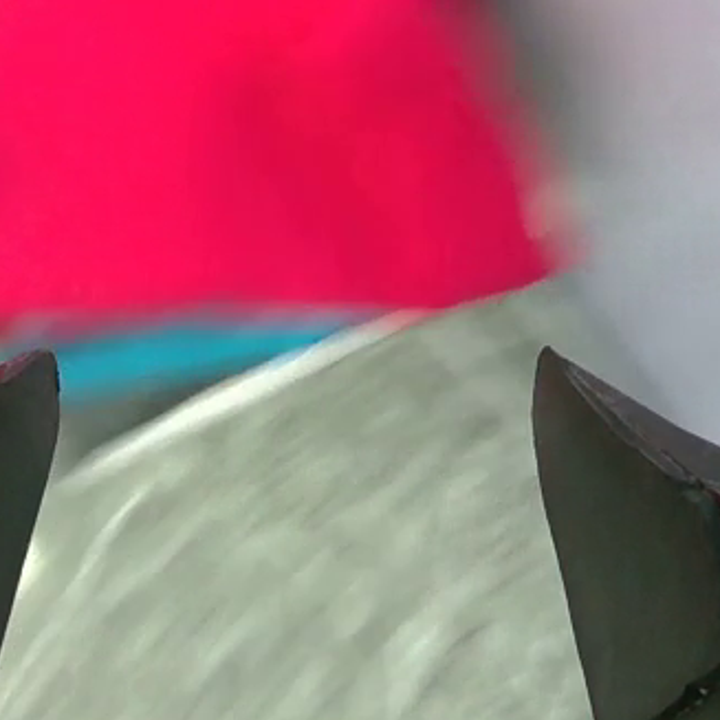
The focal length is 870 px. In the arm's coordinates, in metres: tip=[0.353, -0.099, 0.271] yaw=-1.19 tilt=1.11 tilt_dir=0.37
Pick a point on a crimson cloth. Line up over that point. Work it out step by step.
Crimson cloth: pixel (203, 42)
Spot straight below the gripper: (304, 442)
Gap right in the image ≈ -0.037 m
Gap up in the image ≈ 0.137 m
Image right, in the arm's axes = (cos(yaw), sin(yaw)) = (cos(-1.19), sin(-1.19)) = (0.372, -0.928)
Image up, in the arm's axes = (-sin(yaw), cos(yaw)) = (0.928, 0.372)
Move = gap right * image right + gap up * image up = -0.037 * (0.372, -0.928) + 0.137 * (0.928, 0.372) = (0.113, 0.085) m
New position = tip + move = (0.353, -0.099) + (0.113, 0.085) = (0.466, -0.014) m
Distance to move = sqrt(0.113^2 + 0.085^2) = 0.141 m
Lined up already (within 0.02 m)? 0.141 >= 0.02, so no
